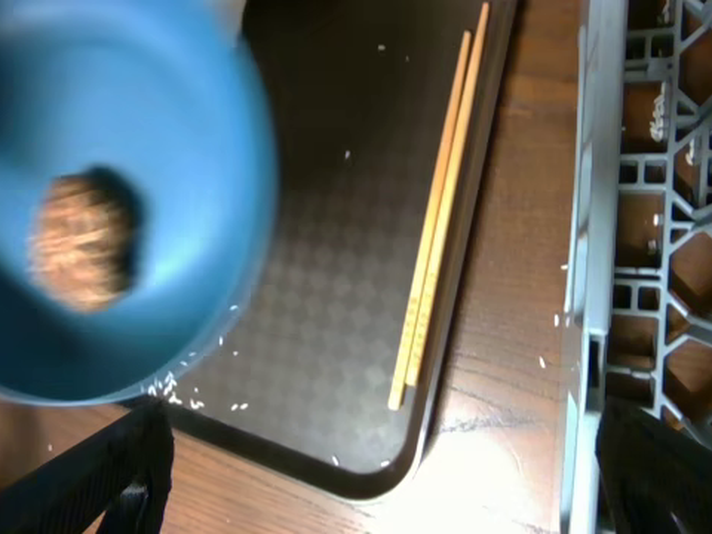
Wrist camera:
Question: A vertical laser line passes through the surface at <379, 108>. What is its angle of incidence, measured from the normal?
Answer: 0 deg

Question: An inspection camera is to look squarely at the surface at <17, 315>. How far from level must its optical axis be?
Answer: 35 deg

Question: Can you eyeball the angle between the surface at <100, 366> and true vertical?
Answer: 47 deg

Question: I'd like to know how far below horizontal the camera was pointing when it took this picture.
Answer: 66 deg

